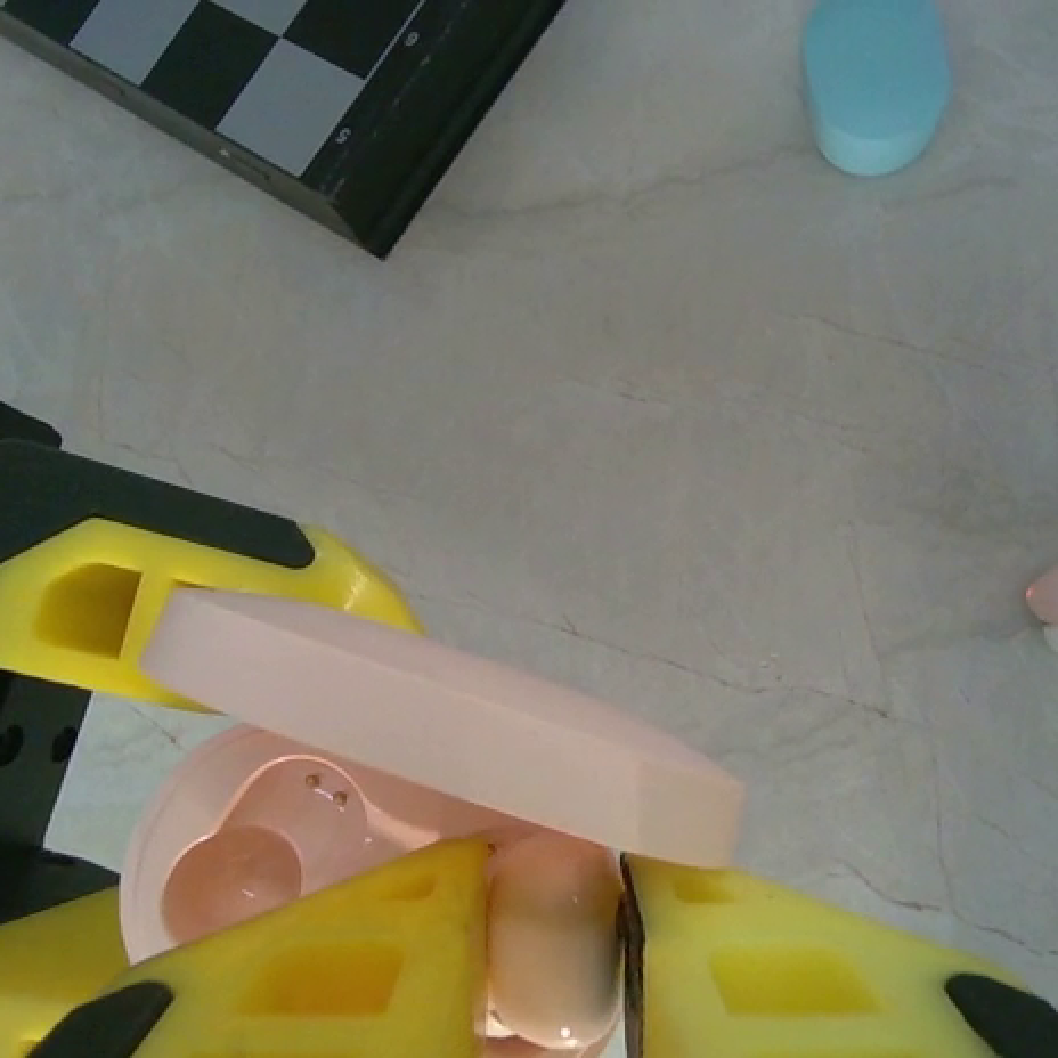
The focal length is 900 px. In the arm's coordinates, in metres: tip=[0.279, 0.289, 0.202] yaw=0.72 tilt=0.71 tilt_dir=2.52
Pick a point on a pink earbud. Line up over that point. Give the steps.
Pink earbud: at (552, 961)
Spot straight below the gripper: (555, 888)
Offset right in the image: about 0.001 m
Offset up in the image: about -0.005 m
Image right, in the arm's axes = (cos(yaw), sin(yaw)) = (cos(0.72), sin(0.72)) = (0.752, 0.659)
Image up, in the arm's axes = (-sin(yaw), cos(yaw)) = (-0.659, 0.752)
Move = offset right * image right + offset up * image up = 0.001 * (0.752, 0.659) + (-0.005) * (-0.659, 0.752) = (0.004, -0.003) m
New position = tip + move = (0.279, 0.289) + (0.004, -0.003) = (0.283, 0.286) m
Distance to move = sqrt(0.004^2 + (-0.003)^2) = 0.005 m
Lined up to begin with (within 0.02 m)? 0.005 < 0.02, so yes
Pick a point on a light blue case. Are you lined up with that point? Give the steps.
Light blue case: at (876, 78)
Spot straight below the gripper: (555, 888)
Offset right in the image: about 0.075 m
Offset up in the image: about 0.218 m
Image right, in the arm's axes = (cos(yaw), sin(yaw)) = (cos(0.72), sin(0.72)) = (0.752, 0.659)
Image up, in the arm's axes = (-sin(yaw), cos(yaw)) = (-0.659, 0.752)
Move = offset right * image right + offset up * image up = 0.075 * (0.752, 0.659) + 0.218 * (-0.659, 0.752) = (-0.087, 0.213) m
New position = tip + move = (0.279, 0.289) + (-0.087, 0.213) = (0.192, 0.502) m
Distance to move = sqrt((-0.087)^2 + 0.213^2) = 0.230 m
Lined up (within 0.02 m)? 0.230 >= 0.02, so no
